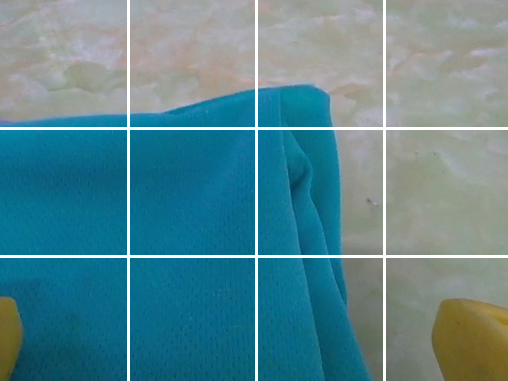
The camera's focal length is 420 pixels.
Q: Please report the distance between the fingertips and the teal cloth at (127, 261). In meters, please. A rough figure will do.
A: 0.03 metres
